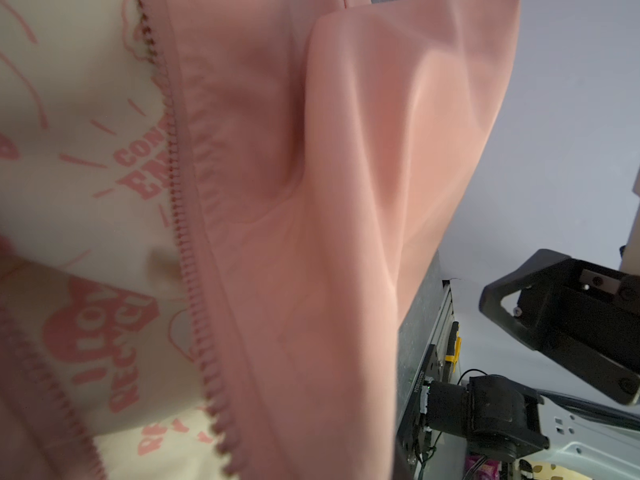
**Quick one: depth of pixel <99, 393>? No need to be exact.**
About 92 millimeters.

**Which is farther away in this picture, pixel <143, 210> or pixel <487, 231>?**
Pixel <487, 231>.

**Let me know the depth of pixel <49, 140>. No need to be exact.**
About 82 millimeters.

